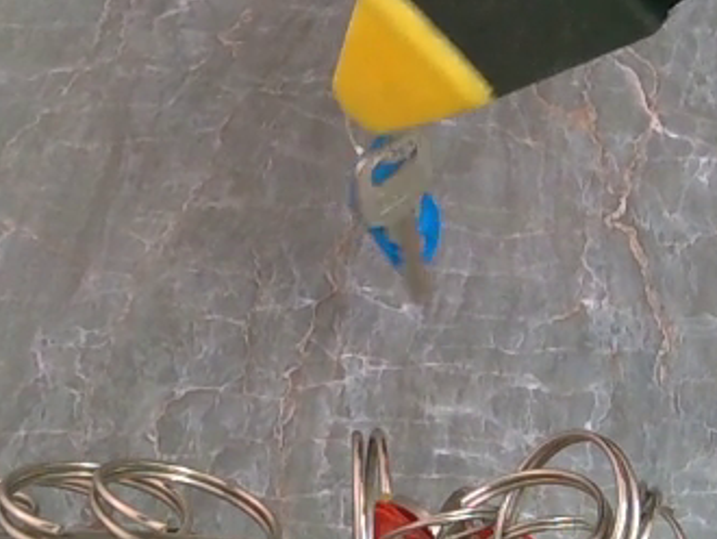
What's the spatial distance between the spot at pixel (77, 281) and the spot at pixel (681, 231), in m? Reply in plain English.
The distance from the spot at pixel (77, 281) to the spot at pixel (681, 231) is 0.203 meters.
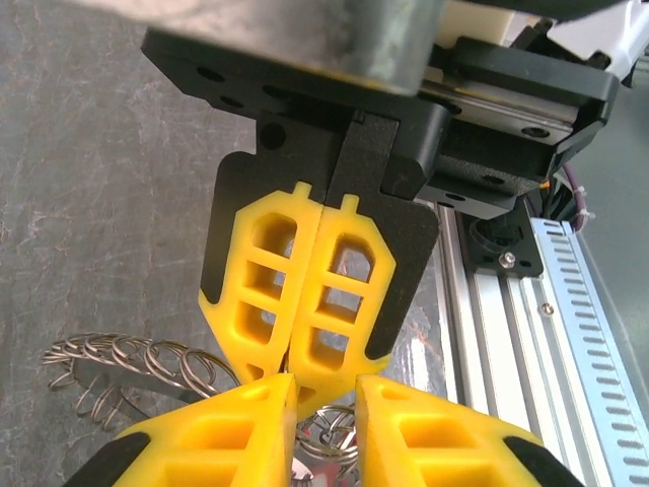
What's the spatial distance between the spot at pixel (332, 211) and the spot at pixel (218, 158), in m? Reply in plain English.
The distance from the spot at pixel (332, 211) to the spot at pixel (218, 158) is 0.319 meters.
